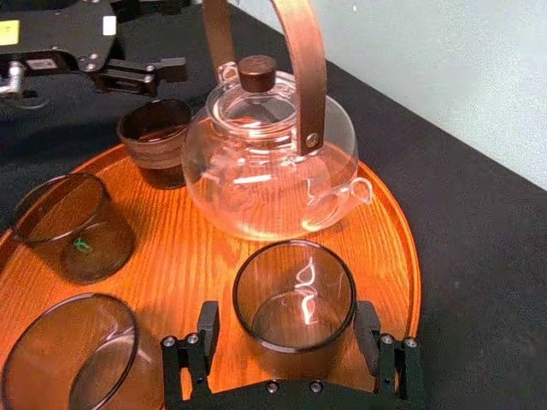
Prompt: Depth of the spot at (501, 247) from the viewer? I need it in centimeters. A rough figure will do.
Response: 26

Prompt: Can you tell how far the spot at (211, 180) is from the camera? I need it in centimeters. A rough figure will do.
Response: 25

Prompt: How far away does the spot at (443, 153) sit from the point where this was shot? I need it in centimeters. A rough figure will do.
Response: 33

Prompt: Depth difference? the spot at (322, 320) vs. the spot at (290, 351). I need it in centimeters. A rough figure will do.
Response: 3

